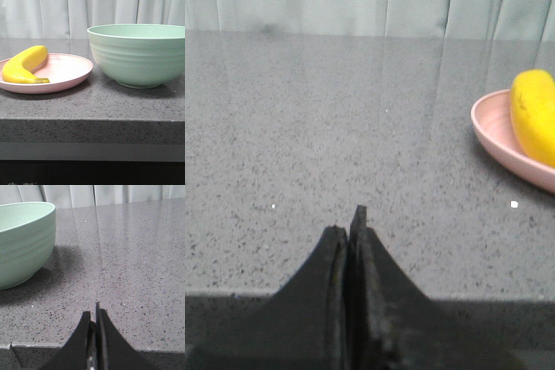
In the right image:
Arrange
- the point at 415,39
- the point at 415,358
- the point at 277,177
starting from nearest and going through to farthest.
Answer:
the point at 415,358, the point at 277,177, the point at 415,39

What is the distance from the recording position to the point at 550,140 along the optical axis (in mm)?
269

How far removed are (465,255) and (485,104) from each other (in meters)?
0.182

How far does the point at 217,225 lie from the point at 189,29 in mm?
640

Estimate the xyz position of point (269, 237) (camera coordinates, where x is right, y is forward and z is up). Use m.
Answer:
(-0.058, 0.218, -0.030)

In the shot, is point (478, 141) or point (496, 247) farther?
point (478, 141)

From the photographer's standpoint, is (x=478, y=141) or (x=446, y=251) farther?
(x=478, y=141)

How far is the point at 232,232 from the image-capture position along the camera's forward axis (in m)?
0.220

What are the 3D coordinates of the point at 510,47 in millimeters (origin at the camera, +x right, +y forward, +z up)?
(252, 685, 247)

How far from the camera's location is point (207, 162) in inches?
11.29

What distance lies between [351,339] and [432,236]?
0.137 m

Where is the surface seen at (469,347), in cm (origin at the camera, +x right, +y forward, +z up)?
(1.6, 6.2, -2.6)

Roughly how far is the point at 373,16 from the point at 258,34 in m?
0.221

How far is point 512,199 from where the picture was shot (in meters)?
0.265

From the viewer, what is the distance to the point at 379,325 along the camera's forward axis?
6.8 cm

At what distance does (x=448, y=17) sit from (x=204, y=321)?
0.692m

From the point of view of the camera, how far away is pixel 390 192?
0.264m

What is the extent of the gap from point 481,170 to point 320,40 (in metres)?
0.498

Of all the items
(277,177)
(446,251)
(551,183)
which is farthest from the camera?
(277,177)

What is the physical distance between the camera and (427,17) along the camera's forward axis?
713 mm

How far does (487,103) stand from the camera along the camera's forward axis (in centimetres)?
35.2

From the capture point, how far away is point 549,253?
22.0 centimetres

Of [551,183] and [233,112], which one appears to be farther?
[233,112]
